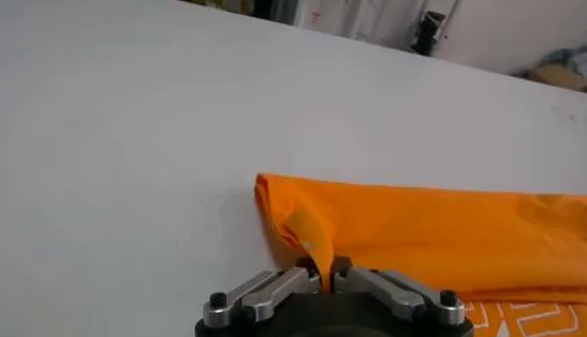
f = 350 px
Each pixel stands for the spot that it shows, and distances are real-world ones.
Judging from the image, how far is the spot at [571, 278] from the spot at [460, 35]?
81 in
What distance is there between the spot at [234, 187] and the spot at [550, 52]?
101 in
For the spot at [95, 82] and the spot at [571, 278], how much farther from the camera is the first?
3 in
Estimate the camera's range to the spot at [234, 187].
11 in
Find the depth of the spot at [574, 71].
80 in
What distance is the spot at [550, 52] from the camera at?
83 in
